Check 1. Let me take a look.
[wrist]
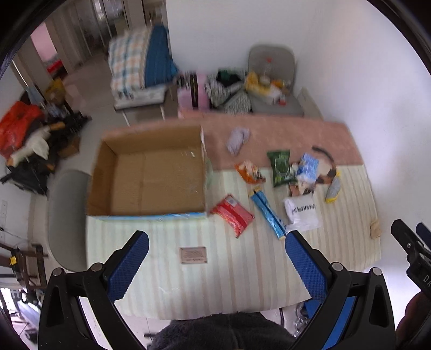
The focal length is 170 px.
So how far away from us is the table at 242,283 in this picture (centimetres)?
40.6
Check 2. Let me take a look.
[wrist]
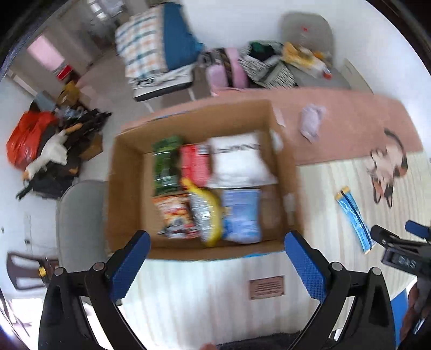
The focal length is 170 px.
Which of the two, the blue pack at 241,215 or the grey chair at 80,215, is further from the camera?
grey chair
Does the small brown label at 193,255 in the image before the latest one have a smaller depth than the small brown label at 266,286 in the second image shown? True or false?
false
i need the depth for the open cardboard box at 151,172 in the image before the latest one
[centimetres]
50.0
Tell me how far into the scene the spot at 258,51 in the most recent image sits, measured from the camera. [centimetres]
77.7
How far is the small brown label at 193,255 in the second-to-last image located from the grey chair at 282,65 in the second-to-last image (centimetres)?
133.3
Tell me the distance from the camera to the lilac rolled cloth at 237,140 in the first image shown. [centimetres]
51.8
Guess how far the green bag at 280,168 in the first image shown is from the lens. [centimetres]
50.0
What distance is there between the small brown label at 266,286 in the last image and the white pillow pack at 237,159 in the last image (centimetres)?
25.7
